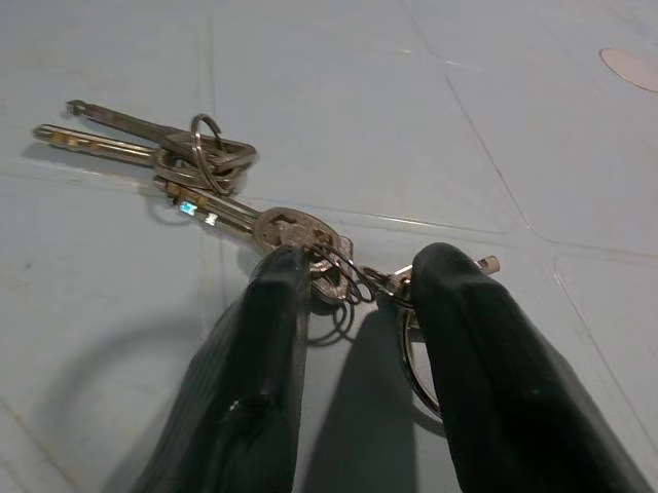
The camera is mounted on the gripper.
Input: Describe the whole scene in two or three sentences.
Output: Two dark gripper fingers reach in from the bottom of the view over a bunch of metal keys joined by rings. The keys lie on a pale grey surface crossed by thin lines, with soft shadows around them. A pinkish rounded patch shows near the top right edge.
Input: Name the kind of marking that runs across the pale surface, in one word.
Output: Lines
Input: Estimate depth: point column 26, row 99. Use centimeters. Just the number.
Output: 12.6
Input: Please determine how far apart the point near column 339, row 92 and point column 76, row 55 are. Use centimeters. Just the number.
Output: 9.7
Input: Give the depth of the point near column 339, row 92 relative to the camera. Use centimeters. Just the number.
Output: 17.5
